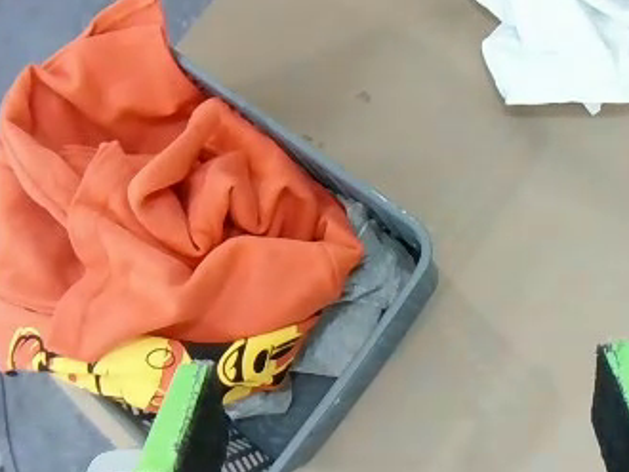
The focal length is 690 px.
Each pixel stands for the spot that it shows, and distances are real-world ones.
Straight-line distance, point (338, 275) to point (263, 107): 215 mm.
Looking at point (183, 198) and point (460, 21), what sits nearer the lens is point (183, 198).
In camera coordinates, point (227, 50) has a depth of 614 mm.
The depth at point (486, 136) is 526 mm.
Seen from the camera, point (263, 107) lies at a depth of 591 mm.
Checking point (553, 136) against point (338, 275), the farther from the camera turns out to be point (553, 136).
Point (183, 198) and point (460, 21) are 280 mm apart.
